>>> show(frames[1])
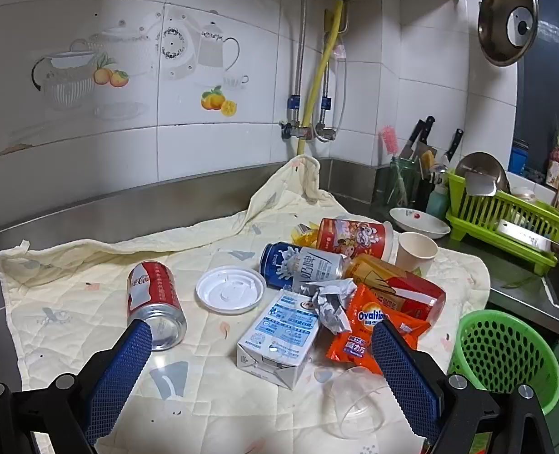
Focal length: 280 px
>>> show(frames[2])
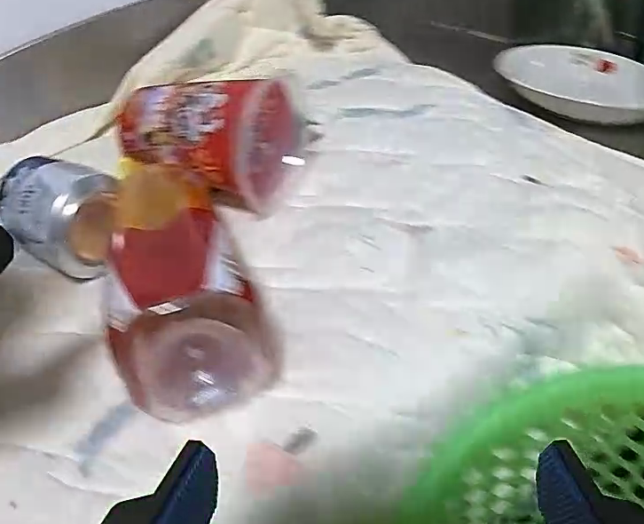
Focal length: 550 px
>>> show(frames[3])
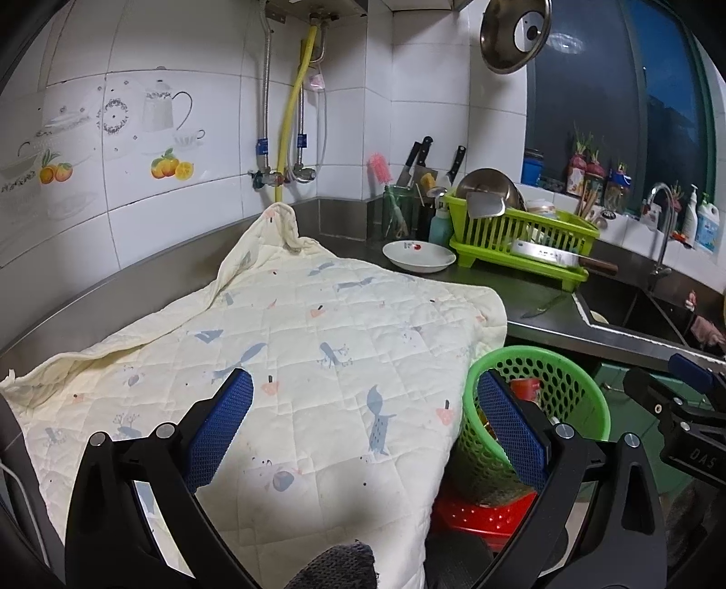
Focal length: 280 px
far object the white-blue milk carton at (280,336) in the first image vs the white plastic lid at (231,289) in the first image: The white plastic lid
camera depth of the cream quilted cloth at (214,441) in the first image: 18.0 centimeters
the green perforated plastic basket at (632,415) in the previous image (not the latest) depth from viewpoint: 27.5 centimeters
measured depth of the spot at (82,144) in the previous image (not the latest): 51.7 centimeters
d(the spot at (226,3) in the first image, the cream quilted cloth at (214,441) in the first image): 72.2 centimeters
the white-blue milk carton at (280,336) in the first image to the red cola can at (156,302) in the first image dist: 12.8 centimeters
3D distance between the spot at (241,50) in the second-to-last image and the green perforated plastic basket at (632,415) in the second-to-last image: 56.0 centimeters
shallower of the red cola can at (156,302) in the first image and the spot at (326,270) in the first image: The red cola can at (156,302) in the first image
